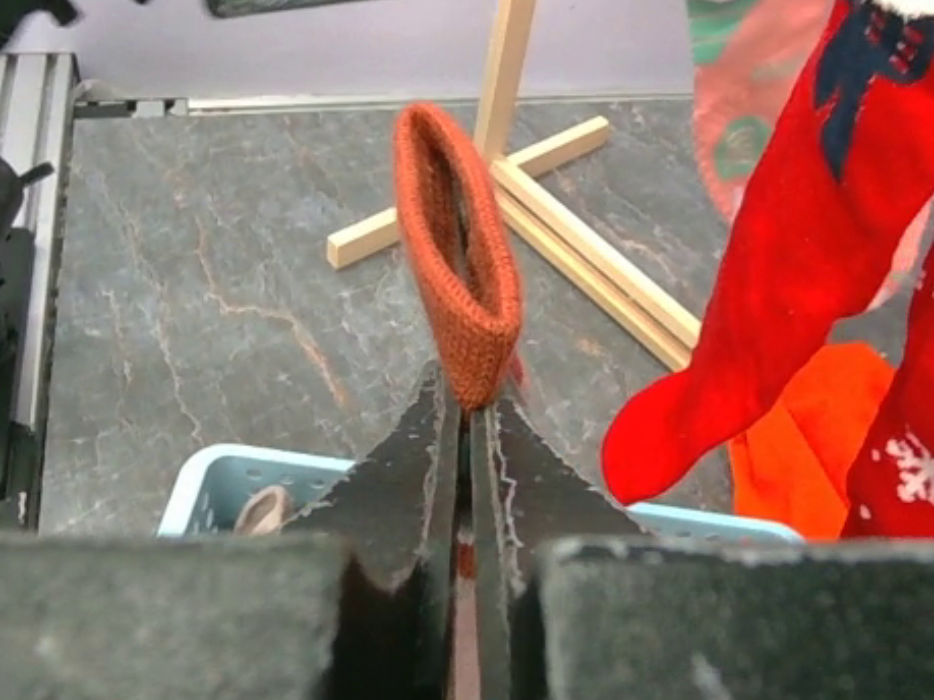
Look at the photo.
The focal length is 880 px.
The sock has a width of 0.5 in.
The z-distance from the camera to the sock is 5.1 in.
